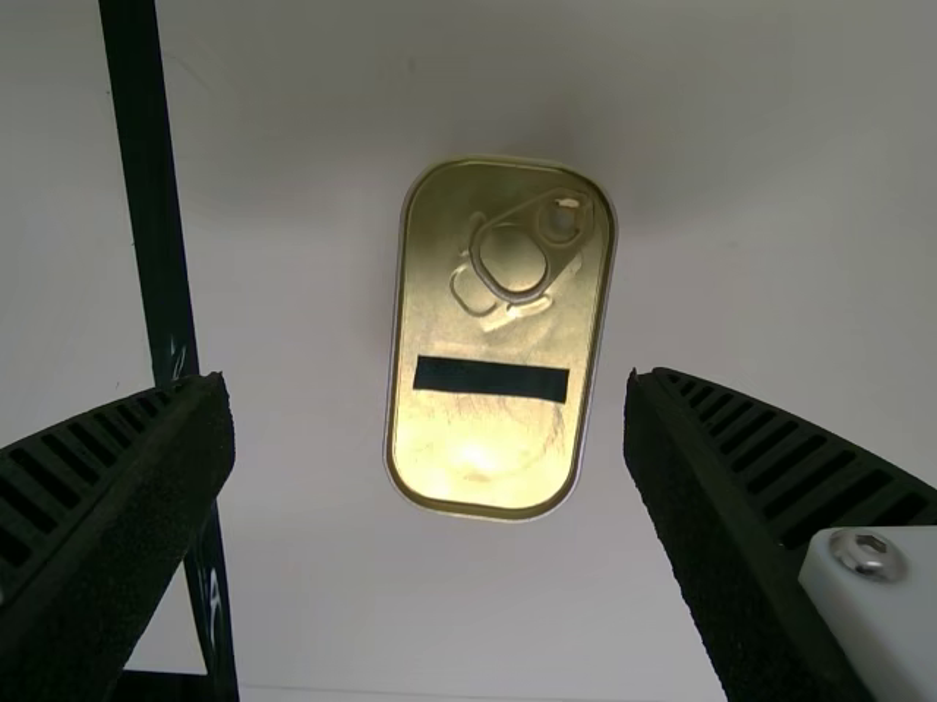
What's the minimum gripper opening that fits around the can (m)?
0.055

Tell me the distance from the viewpoint to the can. Answer in m.
0.153

How long is the can physically (m)?
0.100

